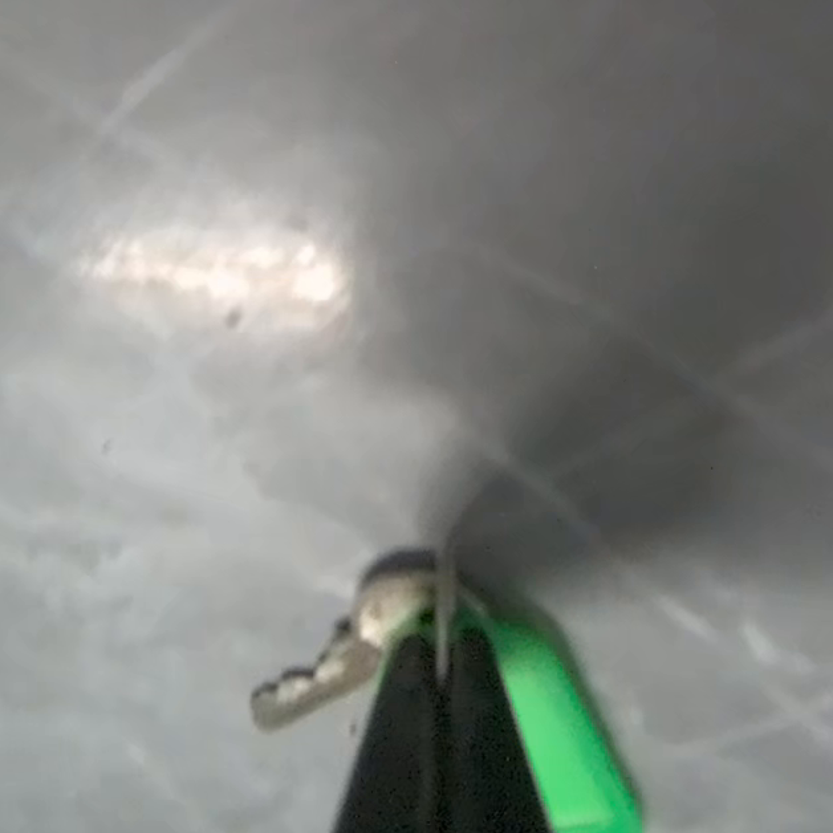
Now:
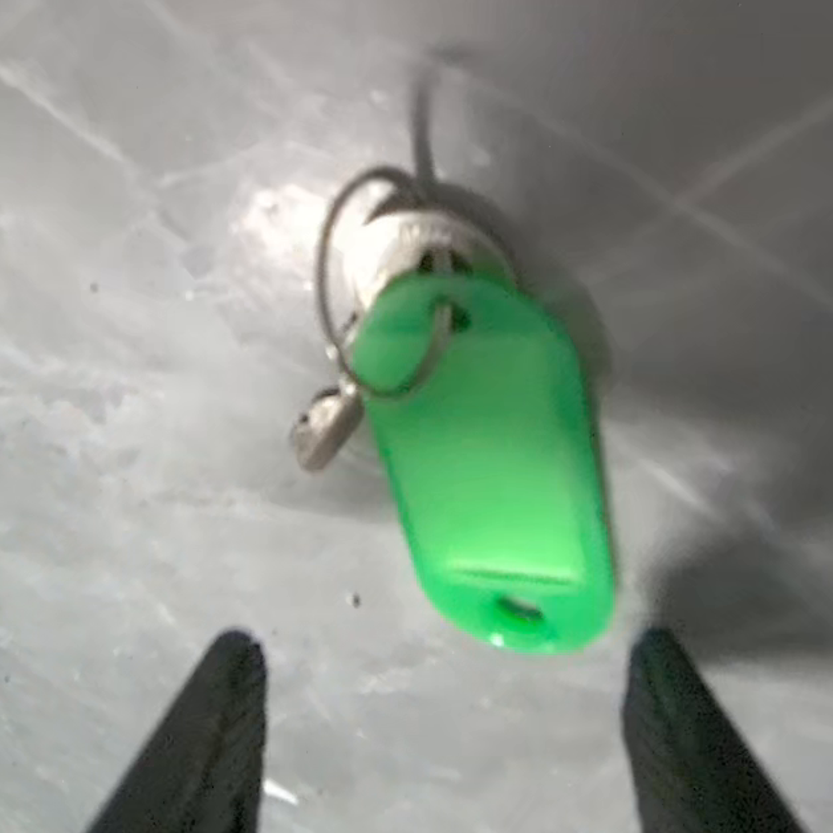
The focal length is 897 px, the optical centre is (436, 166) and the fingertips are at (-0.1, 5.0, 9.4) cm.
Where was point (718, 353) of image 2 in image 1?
[733, 503]
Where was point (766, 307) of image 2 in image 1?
[781, 466]
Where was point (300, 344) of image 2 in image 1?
[335, 500]
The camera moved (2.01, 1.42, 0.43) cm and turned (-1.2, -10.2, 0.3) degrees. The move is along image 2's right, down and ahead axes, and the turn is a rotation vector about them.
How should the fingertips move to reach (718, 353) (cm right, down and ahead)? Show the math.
Match in image 1: (733, 503)
Lens distortion: small
Corrected for the turn = (733, 503) rotated by (1.2, 10.2, -0.3) degrees = (922, 506)
Parallax in x = 922 - 718 = 204 px
Pixels from centre = 922 - 436 = 486 px
Depth = (focal length * move right - pixels from centre * move ahead) / parallax = (897 * 2.01 - 486 * 0.43) / 204 = (1802.97 - 208.98) / 204 = 1593.99 / 204 = 7.8 cm
Right of the camera = (x - centre x) * depth / focal length = (718 - 436) * 7.8 / 897 = 2.5 cm
Down from the camera = (y - centre y) * depth / focal length = (353 - 166) * 7.8 / 897 = 1.6 cm
Offset = (right, down, depth) - fingertips = (2.5, 1.6, 7.8) - (-0.1, 5.0, 9.4) = (2.6, -3.4, -1.6) cm
Between the fingers? no
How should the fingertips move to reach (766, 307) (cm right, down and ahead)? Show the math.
Match in image 1: (781, 466)
Lens distortion: small
Corrected for the turn = (781, 466) rotated by (1.2, 10.2, -0.3) degrees = (978, 469)
Parallax in x = 978 - 766 = 212 px
Pixels from centre = 978 - 436 = 542 px
Depth = (focal length * move right - pixels from centre * move ahead) / parallax = (897 * 2.01 - 542 * 0.43) / 212 = (1802.97 - 233.06) / 212 = 1569.91 / 212 = 7.4 cm
Right of the camera = (x - centre x) * depth / focal length = (766 - 436) * 7.4 / 897 = 2.7 cm
Down from the camera = (y - centre y) * depth / focal length = (307 - 166) * 7.4 / 897 = 1.2 cm
Offset = (right, down, depth) - fingertips = (2.7, 1.2, 7.4) - (-0.1, 5.0, 9.4) = (2.8, -3.8, -2.0) cm
Between the fingers? no
